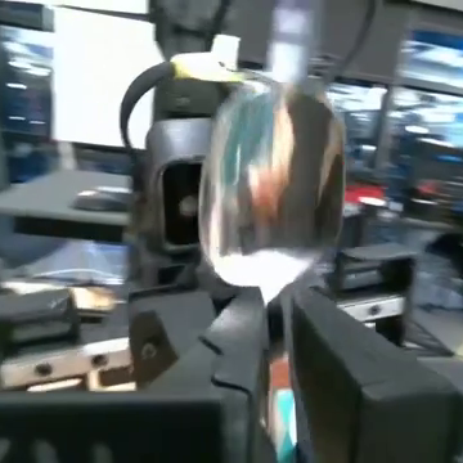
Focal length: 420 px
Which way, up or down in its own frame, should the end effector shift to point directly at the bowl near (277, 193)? In the tool frame, pointing straight at the bowl near (277, 193) requires the gripper to move up.
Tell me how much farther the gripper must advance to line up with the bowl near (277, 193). Along the gripper's pointing direction, the bowl near (277, 193) lies ahead of the fingertips by 0.031 m.
